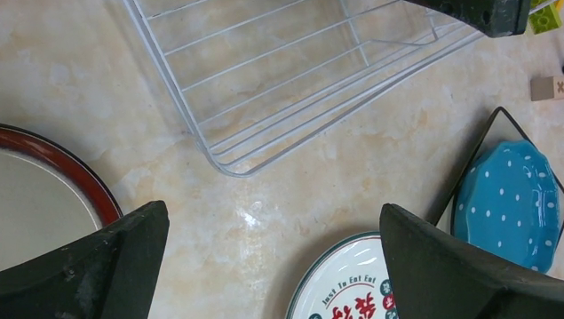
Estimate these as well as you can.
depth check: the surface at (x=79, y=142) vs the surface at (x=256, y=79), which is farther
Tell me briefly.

The surface at (x=256, y=79) is further away.

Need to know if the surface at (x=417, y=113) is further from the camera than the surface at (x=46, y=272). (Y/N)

Y.

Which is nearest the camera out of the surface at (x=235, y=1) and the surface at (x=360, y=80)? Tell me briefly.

That would be the surface at (x=235, y=1).

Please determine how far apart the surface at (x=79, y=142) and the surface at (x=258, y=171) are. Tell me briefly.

roughly 152 mm

